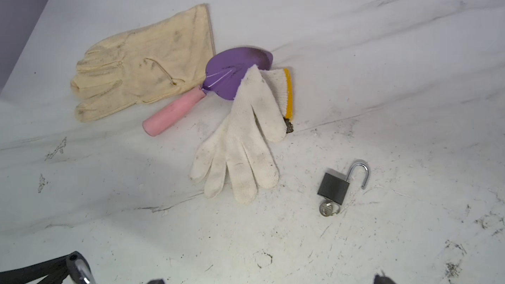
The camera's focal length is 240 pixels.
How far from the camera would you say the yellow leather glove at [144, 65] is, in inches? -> approximately 15.1 inches
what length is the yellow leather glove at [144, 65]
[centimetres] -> approximately 24.6 centimetres
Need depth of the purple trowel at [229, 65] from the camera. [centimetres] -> approximately 33.8 centimetres
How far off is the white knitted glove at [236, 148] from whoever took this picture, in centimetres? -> approximately 31.9 centimetres
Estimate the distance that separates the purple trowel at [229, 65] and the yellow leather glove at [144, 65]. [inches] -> approximately 6.0 inches
